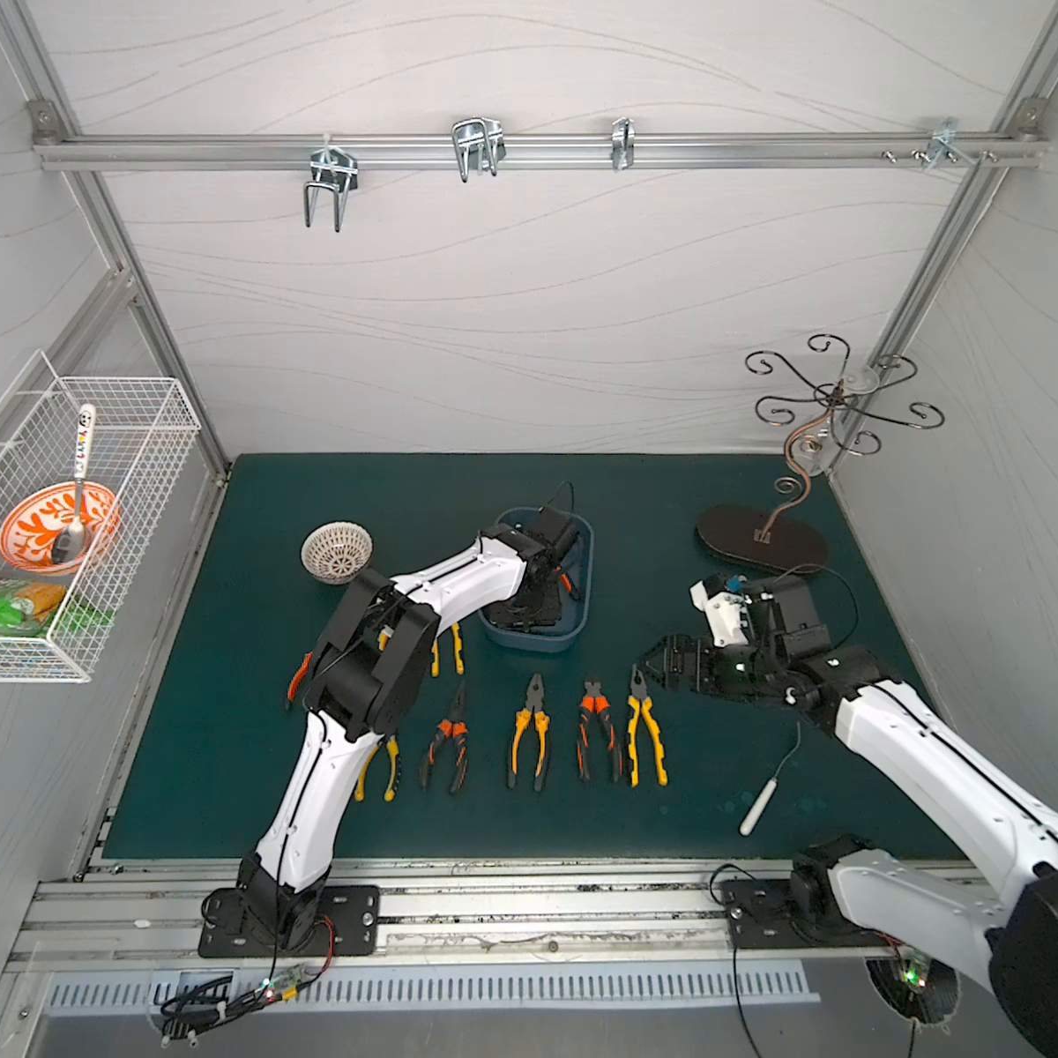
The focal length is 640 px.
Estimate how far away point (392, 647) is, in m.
0.574
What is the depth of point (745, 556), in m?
1.085
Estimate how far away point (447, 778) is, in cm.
85.2
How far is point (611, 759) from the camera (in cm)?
86.6
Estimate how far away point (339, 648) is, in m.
0.589
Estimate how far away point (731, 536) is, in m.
1.110
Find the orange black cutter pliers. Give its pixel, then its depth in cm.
(594, 704), 91.2 cm
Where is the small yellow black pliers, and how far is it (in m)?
(639, 703), 0.914 m
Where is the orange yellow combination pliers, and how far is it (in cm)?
(534, 709), 90.9 cm
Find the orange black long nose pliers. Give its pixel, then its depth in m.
(447, 729), 0.885 m
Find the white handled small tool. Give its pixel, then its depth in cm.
(771, 786), 84.0 cm
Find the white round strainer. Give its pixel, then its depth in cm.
(338, 552), 108.2 cm
